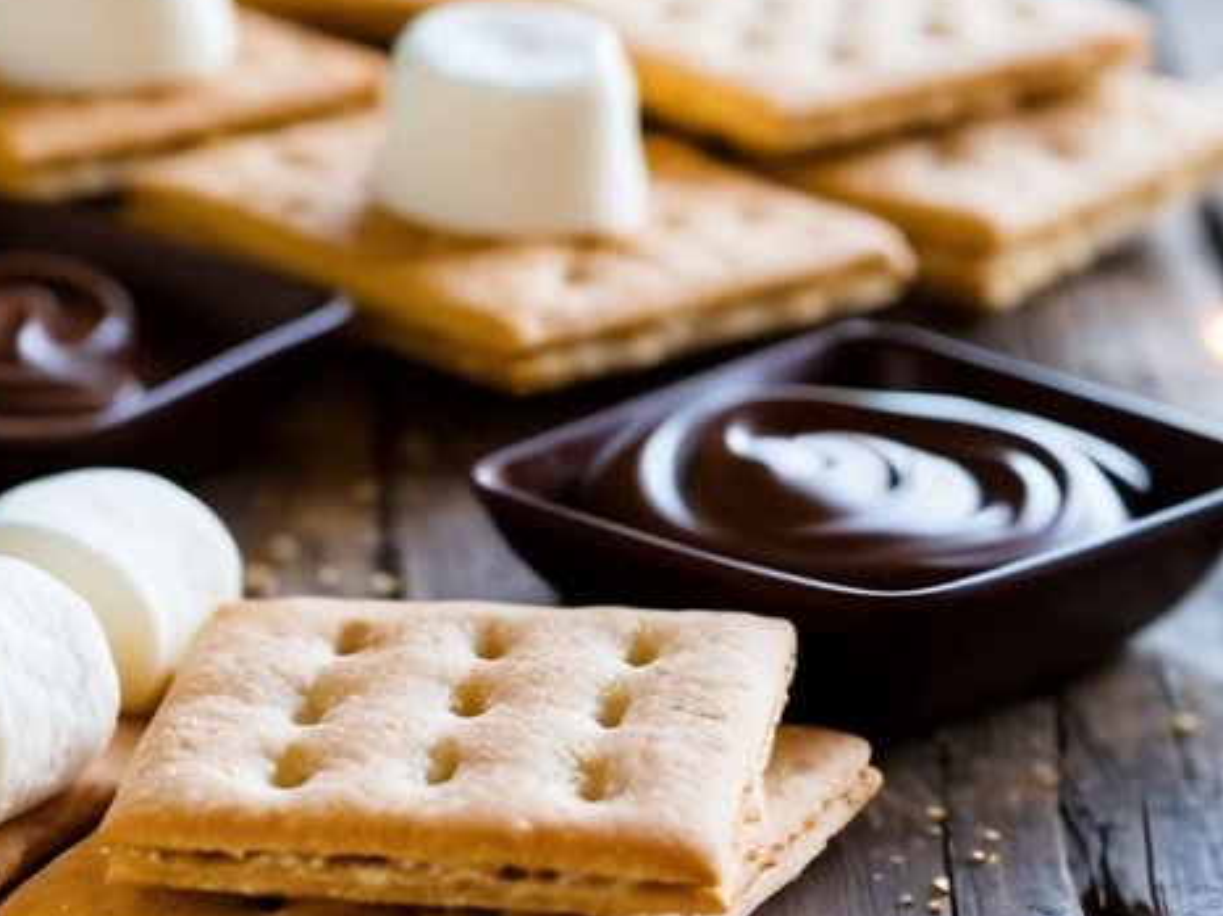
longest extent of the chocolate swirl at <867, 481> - 5 centimetres.
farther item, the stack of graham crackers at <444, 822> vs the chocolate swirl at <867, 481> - The chocolate swirl.
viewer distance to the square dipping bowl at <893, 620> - 55 centimetres.
